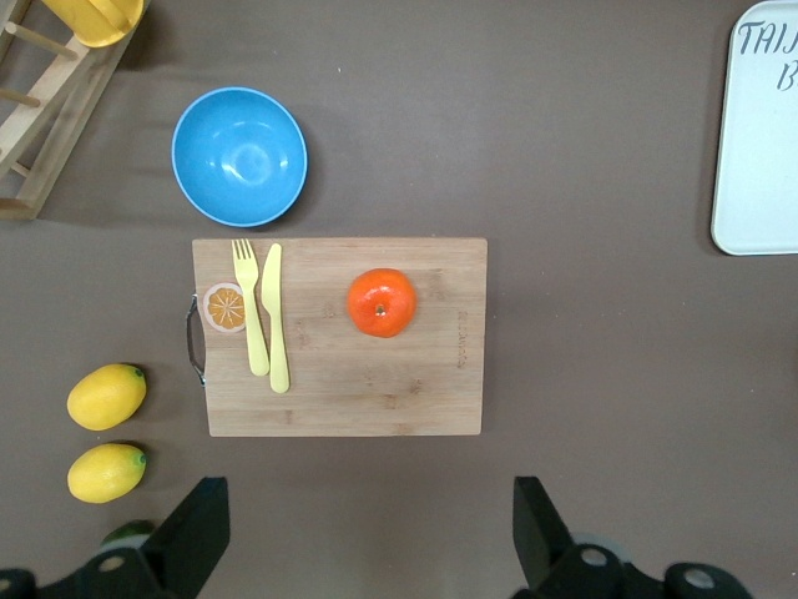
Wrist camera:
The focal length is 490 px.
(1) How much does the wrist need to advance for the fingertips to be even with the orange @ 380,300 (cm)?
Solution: Close to 33.3cm.
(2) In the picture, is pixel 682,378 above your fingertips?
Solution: Yes.
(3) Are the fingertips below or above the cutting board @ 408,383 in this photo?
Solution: In the photo, the fingertips are below the cutting board @ 408,383.
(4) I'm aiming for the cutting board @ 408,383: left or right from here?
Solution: Right.
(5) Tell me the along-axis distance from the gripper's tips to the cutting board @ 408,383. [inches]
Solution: That'd be 15.8in.
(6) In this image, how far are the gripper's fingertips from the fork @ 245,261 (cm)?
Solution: About 41.8cm straight-line.
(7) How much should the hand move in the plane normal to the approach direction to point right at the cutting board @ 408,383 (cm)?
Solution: The gripper should go 1.6cm right and 6.6cm down.
